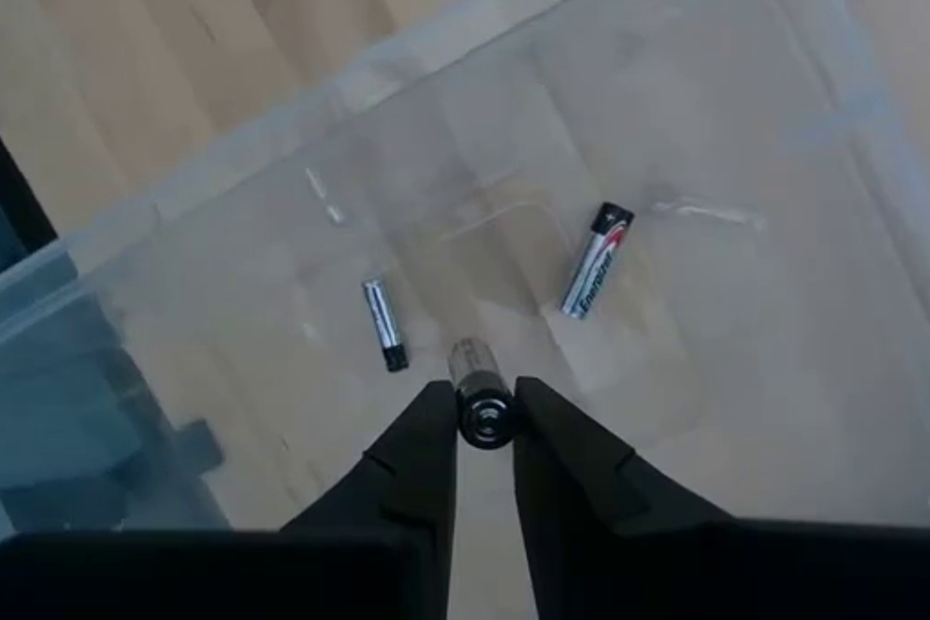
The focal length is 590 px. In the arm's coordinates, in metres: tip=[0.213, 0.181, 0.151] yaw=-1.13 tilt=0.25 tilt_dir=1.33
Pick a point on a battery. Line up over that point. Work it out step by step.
Battery: at (614, 219)
Where the gripper would land: (509, 272)
Gap right in the picture ≈ 0.041 m
Gap up in the picture ≈ 0.025 m
Picture right, in the arm's axes = (cos(yaw), sin(yaw)) = (cos(-1.13), sin(-1.13)) = (0.427, -0.904)
Picture up, in the arm's axes = (-sin(yaw), cos(yaw)) = (0.904, 0.427)
Move = gap right × picture right + gap up × picture up = 0.041 × (0.427, -0.904) + 0.025 × (0.904, 0.427) = (0.040, -0.026) m
Goal = tip + move = (0.213, 0.181) + (0.040, -0.026) = (0.253, 0.155) m
Length of the move = √(0.040² + (-0.026)²) = 0.048 m
Already lined up (within 0.02 m)? 0.048 ≥ 0.02, so no
